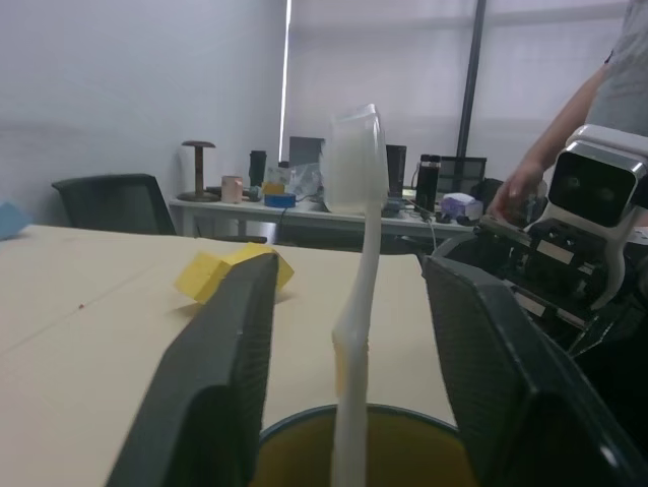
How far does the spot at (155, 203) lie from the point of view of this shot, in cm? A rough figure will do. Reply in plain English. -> 113 cm or so.
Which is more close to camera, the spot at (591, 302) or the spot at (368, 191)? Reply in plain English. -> It looks like the spot at (368, 191) is nearer.
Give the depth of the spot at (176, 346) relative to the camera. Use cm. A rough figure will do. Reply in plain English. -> Roughly 6 cm from the viewpoint.
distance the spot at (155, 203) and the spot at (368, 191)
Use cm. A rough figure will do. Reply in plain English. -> 111 cm
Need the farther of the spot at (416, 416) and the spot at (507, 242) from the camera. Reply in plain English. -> The spot at (507, 242) is further.
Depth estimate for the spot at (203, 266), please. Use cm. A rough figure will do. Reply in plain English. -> Estimated at 43 cm.
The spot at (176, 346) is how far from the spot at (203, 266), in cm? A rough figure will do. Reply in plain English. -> Just about 38 cm.
